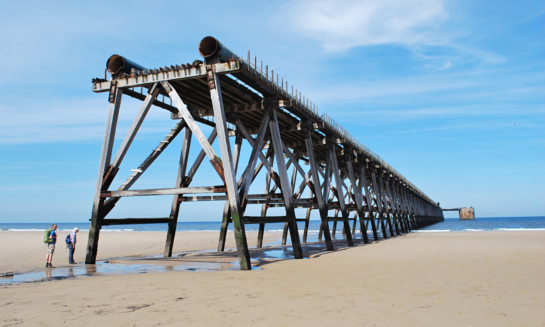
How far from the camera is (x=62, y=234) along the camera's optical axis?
128 ft

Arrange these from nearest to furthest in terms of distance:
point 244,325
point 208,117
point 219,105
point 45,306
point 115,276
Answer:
point 244,325
point 45,306
point 115,276
point 219,105
point 208,117

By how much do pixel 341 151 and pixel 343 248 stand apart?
245 inches

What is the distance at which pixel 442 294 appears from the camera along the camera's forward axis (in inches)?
215

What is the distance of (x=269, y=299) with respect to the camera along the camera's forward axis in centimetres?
520

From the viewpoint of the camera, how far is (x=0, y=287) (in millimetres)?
6316

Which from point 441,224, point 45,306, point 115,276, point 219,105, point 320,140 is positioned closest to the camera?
point 45,306

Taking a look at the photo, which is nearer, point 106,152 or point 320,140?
point 106,152

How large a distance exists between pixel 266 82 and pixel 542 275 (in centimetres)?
794

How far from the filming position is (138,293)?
5.51 m

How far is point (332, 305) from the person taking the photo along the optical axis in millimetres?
4770

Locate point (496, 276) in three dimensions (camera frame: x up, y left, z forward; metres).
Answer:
(-2.25, -4.46, 7.18)

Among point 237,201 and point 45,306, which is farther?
point 237,201

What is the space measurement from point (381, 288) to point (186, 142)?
8.98 m

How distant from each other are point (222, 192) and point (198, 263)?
2.53 metres

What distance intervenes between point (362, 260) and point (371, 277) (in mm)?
3338

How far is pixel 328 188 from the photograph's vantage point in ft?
55.4

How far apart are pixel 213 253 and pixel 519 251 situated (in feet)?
35.8

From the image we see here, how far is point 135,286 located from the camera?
618 centimetres

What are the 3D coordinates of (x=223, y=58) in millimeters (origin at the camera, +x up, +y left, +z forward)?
(2760, 1278, 9477)

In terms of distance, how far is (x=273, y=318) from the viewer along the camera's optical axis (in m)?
4.17

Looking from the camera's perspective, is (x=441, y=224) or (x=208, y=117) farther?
(x=441, y=224)

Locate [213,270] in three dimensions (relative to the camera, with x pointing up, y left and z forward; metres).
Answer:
(-2.55, 1.40, 8.59)
